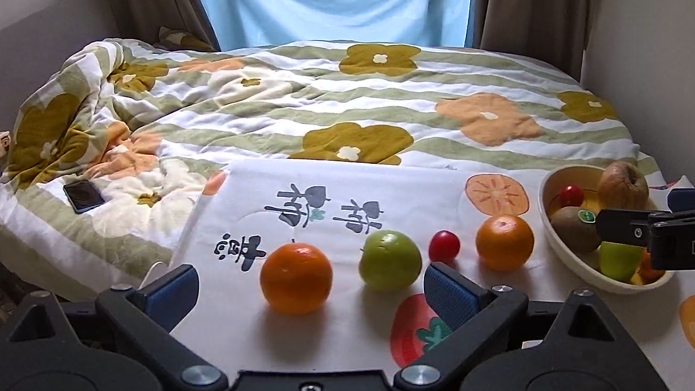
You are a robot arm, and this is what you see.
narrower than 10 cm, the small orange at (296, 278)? Yep
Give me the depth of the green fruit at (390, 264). 29.8 cm
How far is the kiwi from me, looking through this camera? 30.6 cm
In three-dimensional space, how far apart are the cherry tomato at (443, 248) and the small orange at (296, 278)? 14.2 cm
